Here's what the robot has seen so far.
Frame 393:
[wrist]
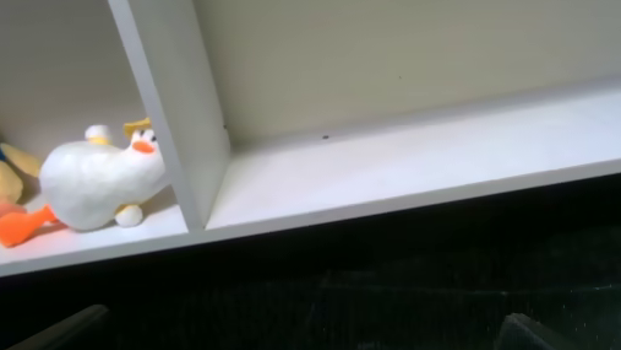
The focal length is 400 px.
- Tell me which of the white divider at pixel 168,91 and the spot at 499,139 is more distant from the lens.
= spot at 499,139
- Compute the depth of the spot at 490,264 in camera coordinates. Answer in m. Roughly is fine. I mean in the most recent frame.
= 0.35
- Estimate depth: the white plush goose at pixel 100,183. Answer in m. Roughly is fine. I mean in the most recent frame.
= 0.32
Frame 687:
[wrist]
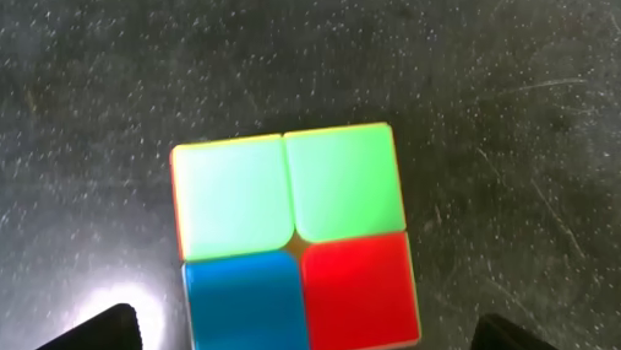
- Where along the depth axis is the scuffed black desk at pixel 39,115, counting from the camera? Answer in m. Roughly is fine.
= 0.13
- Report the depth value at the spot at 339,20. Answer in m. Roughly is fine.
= 0.15
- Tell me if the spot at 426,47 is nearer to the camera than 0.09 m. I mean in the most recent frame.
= no
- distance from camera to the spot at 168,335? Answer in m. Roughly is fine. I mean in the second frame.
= 0.13
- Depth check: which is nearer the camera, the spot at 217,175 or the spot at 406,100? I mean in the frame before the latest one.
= spot at 217,175
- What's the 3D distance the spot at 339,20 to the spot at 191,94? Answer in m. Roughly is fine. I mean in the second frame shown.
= 0.06
